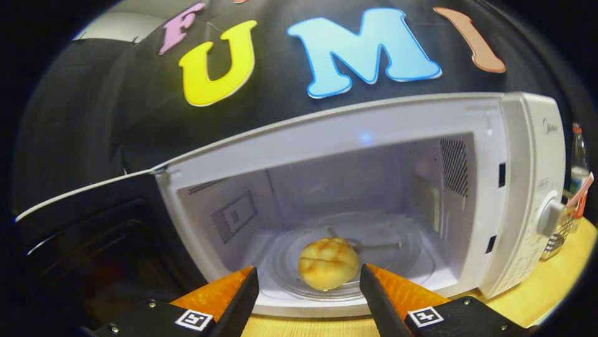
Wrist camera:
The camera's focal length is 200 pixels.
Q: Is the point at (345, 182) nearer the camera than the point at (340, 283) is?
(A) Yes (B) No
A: (B) No
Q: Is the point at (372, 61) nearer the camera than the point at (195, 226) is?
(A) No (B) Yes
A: (A) No
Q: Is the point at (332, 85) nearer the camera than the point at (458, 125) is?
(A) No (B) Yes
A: (A) No
